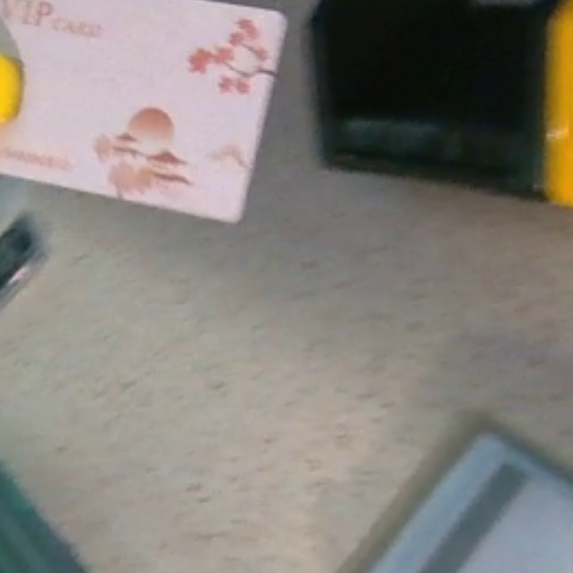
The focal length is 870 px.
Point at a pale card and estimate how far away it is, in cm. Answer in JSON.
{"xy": [146, 89], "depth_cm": 22.7}
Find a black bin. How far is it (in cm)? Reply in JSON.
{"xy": [430, 23], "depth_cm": 41.5}
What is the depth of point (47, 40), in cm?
23.2
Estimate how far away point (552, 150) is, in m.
0.317
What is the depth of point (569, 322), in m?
0.332
